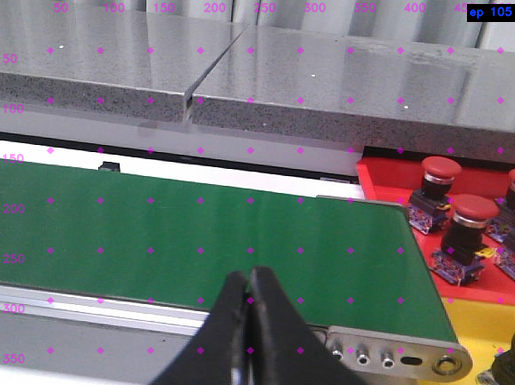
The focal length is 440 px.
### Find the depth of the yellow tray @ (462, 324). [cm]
34.7 cm

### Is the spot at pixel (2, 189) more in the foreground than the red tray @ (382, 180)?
yes

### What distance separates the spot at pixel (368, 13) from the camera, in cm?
112.1 cm

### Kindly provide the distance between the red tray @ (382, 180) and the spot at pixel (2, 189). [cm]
41.7 cm

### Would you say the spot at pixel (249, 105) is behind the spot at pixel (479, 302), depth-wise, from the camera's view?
yes

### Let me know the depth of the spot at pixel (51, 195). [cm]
34.3 cm

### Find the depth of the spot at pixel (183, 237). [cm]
31.2 cm

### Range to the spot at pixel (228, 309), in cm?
9.3 cm

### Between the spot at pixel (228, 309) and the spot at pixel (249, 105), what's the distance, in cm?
44.5 cm

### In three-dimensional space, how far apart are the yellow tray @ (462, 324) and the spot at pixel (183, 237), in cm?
22.3 cm

